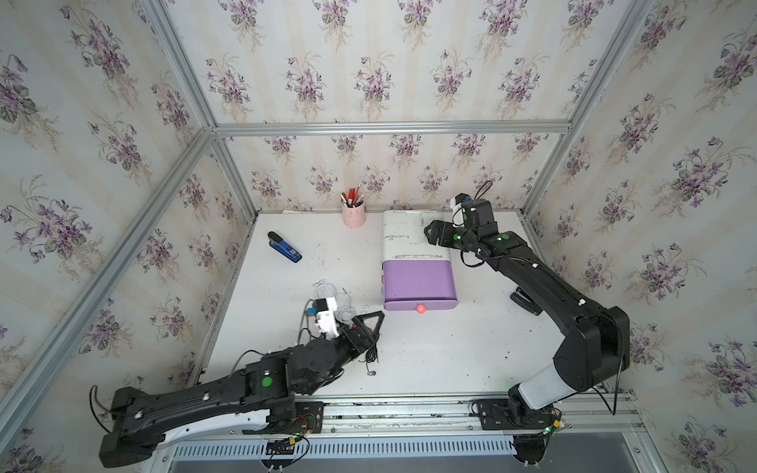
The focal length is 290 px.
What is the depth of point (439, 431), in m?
0.73
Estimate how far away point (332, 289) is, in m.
0.99
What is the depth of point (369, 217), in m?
1.22
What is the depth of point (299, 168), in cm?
110.8
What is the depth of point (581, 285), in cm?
96.2
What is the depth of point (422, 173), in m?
1.14
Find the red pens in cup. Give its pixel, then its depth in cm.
(351, 199), 113.1 cm
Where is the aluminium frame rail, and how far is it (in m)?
(220, 130), 0.949 m
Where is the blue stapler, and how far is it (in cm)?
(276, 242), 107.1 cm
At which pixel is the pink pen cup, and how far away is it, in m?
(354, 216), 1.116 m
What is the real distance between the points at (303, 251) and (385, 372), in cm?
53.4
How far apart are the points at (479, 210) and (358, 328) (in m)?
0.36
